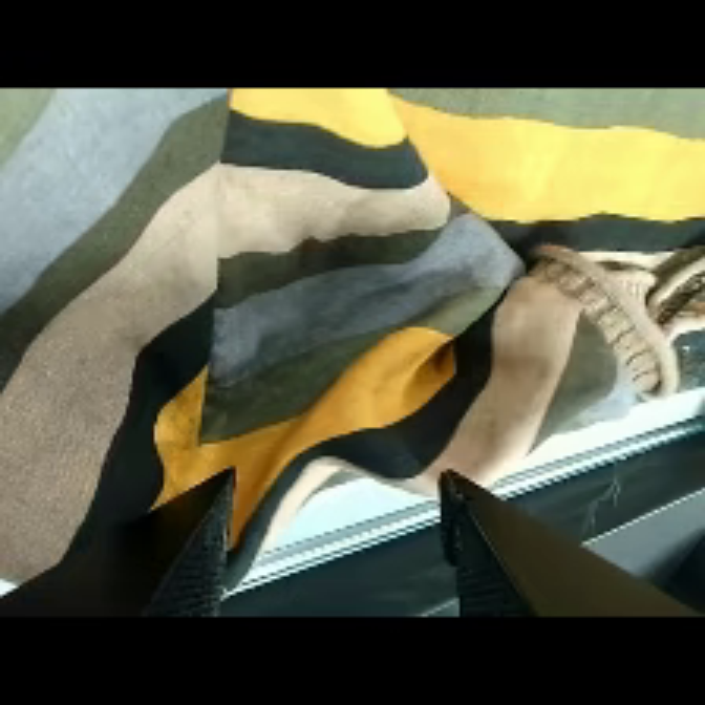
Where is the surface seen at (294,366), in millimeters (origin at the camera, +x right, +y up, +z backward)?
(-9, 0, -200)

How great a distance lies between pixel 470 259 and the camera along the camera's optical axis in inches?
8.50

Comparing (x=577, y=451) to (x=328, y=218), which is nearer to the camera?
(x=328, y=218)

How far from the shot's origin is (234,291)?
0.599ft

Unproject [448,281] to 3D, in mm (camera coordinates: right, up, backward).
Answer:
(34, 24, -215)

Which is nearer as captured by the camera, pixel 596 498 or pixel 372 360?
pixel 372 360

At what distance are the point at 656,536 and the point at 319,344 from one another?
29.0 cm

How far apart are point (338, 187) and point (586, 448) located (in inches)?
10.59

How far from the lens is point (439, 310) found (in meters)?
0.212

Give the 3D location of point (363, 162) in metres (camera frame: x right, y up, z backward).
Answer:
(0.008, 0.047, -0.174)

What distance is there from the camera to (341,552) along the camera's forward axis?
288mm

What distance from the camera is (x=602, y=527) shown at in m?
0.356

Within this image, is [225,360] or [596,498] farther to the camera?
[596,498]

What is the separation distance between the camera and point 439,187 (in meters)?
0.197

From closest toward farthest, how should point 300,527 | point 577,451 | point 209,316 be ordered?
point 209,316, point 300,527, point 577,451

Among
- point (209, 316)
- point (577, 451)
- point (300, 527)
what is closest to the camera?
point (209, 316)

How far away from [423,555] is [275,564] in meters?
0.059

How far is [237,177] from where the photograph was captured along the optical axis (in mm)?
163

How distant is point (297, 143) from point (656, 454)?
0.332 m

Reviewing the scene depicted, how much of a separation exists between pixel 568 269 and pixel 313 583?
0.466 feet

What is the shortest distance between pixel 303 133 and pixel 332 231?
0.107 ft

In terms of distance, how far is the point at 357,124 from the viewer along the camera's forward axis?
165 mm

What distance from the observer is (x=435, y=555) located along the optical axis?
0.962ft
